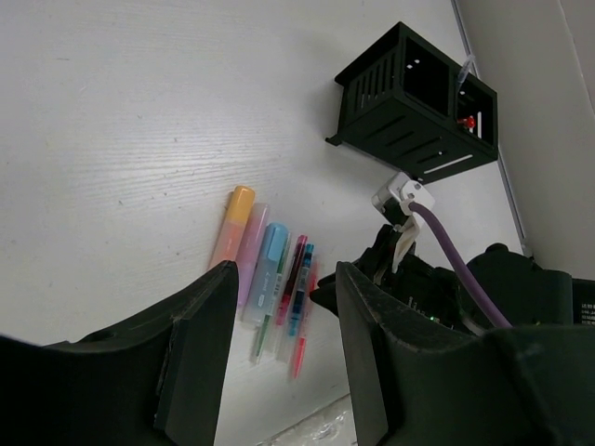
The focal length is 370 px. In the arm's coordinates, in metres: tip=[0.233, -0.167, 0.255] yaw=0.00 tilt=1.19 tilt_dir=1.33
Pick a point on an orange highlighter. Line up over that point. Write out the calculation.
Orange highlighter: pixel (243, 197)
Spot straight below the gripper: (168, 296)
Offset right in the image: about 0.067 m
Offset up in the image: about 0.107 m
Image right, in the arm's axes = (cos(yaw), sin(yaw)) = (cos(0.00), sin(0.00)) = (1.000, 0.000)
Image up, in the arm's axes = (-sin(yaw), cos(yaw)) = (0.000, 1.000)
Move = offset right * image right + offset up * image up = 0.067 * (1.000, 0.000) + 0.107 * (0.000, 1.000) = (0.067, 0.107) m
Target = tip + move = (0.233, -0.167) + (0.067, 0.107) = (0.300, -0.060) m
Length of the move = sqrt(0.067^2 + 0.107^2) = 0.126 m
Lined up already (within 0.02 m)? 0.126 >= 0.02, so no
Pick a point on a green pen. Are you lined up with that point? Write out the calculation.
Green pen: pixel (261, 336)
Spot straight below the gripper: (168, 296)
Offset right in the image: about 0.101 m
Offset up in the image: about -0.042 m
Image right, in the arm's axes = (cos(yaw), sin(yaw)) = (cos(0.00), sin(0.00)) = (1.000, 0.000)
Image up, in the arm's axes = (-sin(yaw), cos(yaw)) = (0.000, 1.000)
Move = offset right * image right + offset up * image up = 0.101 * (1.000, 0.000) + (-0.042) * (0.000, 1.000) = (0.101, -0.042) m
Target = tip + move = (0.233, -0.167) + (0.101, -0.042) = (0.334, -0.209) m
Length of the move = sqrt(0.101^2 + (-0.042)^2) = 0.109 m
Lined up (within 0.02 m)? 0.109 >= 0.02, so no
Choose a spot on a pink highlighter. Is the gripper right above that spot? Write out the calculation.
Pink highlighter: pixel (251, 243)
Spot straight below the gripper: (168, 296)
Offset right in the image: about 0.079 m
Offset up in the image: about 0.057 m
Image right, in the arm's axes = (cos(yaw), sin(yaw)) = (cos(0.00), sin(0.00)) = (1.000, 0.000)
Image up, in the arm's axes = (-sin(yaw), cos(yaw)) = (0.000, 1.000)
Move = offset right * image right + offset up * image up = 0.079 * (1.000, 0.000) + 0.057 * (0.000, 1.000) = (0.079, 0.057) m
Target = tip + move = (0.233, -0.167) + (0.079, 0.057) = (0.312, -0.110) m
Length of the move = sqrt(0.079^2 + 0.057^2) = 0.097 m
Lined up (within 0.02 m)? 0.097 >= 0.02, so no
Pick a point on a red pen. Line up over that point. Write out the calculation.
Red pen: pixel (300, 346)
Spot straight below the gripper: (168, 296)
Offset right in the image: about 0.150 m
Offset up in the image: about -0.054 m
Image right, in the arm's axes = (cos(yaw), sin(yaw)) = (cos(0.00), sin(0.00)) = (1.000, 0.000)
Image up, in the arm's axes = (-sin(yaw), cos(yaw)) = (0.000, 1.000)
Move = offset right * image right + offset up * image up = 0.150 * (1.000, 0.000) + (-0.054) * (0.000, 1.000) = (0.150, -0.054) m
Target = tip + move = (0.233, -0.167) + (0.150, -0.054) = (0.383, -0.221) m
Length of the move = sqrt(0.150^2 + (-0.054)^2) = 0.159 m
Lined up already (within 0.02 m)? 0.159 >= 0.02, so no
